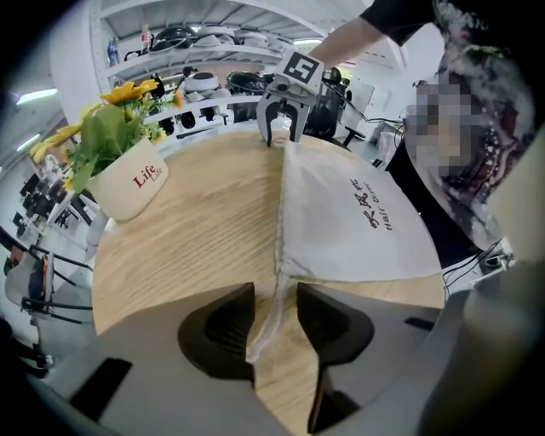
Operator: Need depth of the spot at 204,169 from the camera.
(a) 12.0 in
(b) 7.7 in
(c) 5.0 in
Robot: (b)
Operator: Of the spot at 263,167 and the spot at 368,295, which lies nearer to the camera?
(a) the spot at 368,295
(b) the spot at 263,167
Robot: (a)
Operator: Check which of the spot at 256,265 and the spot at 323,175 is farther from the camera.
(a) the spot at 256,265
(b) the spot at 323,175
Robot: (b)
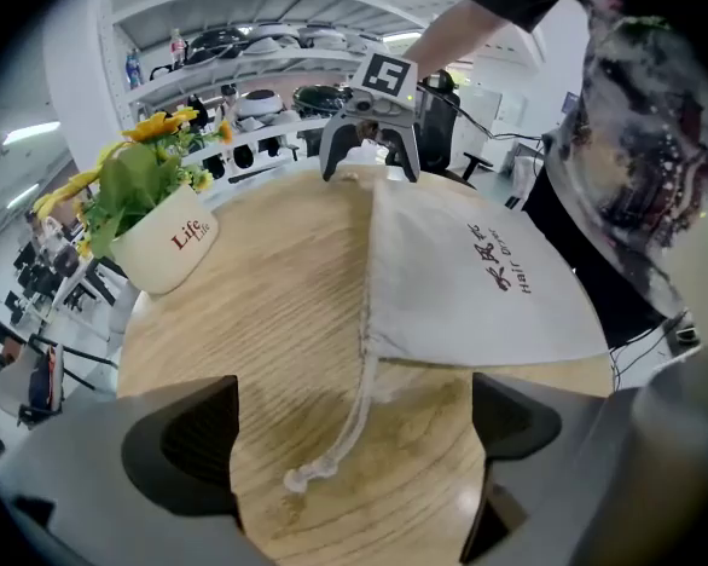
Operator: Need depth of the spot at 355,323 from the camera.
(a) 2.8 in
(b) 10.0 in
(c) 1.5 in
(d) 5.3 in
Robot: (d)
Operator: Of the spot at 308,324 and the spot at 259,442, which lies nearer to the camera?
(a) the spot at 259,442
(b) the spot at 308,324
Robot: (a)
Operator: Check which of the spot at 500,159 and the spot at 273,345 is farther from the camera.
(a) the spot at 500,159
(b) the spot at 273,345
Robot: (a)
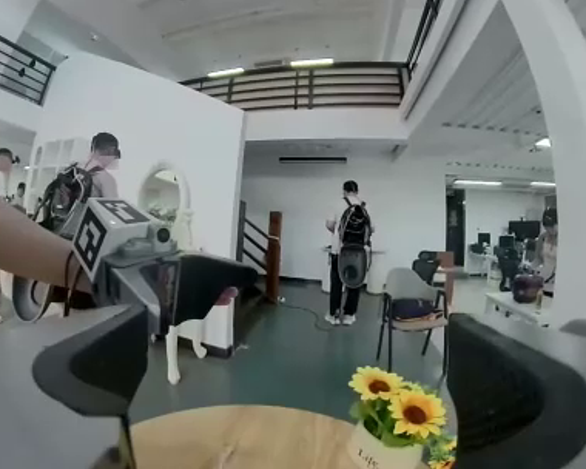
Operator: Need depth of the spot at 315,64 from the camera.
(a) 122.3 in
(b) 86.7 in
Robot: (a)
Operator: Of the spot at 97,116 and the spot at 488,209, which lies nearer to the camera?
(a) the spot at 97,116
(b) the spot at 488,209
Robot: (a)
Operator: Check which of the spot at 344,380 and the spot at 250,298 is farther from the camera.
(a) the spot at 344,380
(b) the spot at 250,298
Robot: (b)
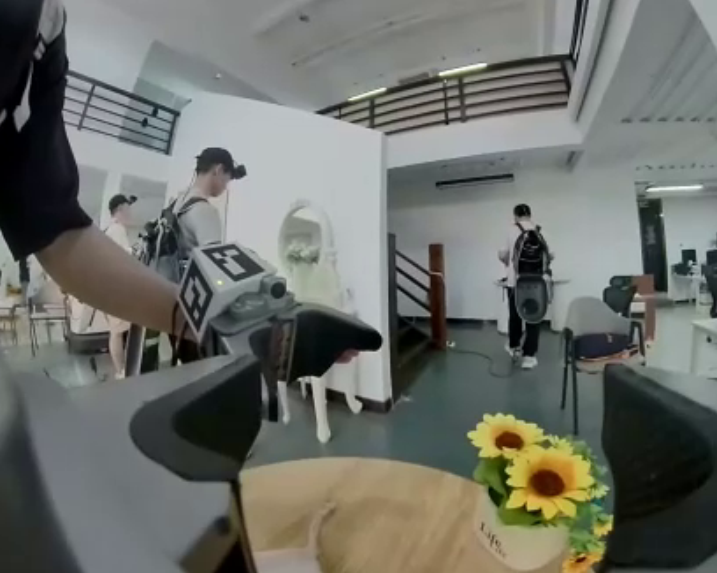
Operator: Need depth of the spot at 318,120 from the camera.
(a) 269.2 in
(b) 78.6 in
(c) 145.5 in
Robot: (b)
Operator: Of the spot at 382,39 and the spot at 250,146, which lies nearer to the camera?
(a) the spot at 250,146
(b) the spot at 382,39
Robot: (a)
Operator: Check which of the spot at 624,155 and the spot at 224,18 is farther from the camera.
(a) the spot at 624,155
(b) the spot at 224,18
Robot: (b)
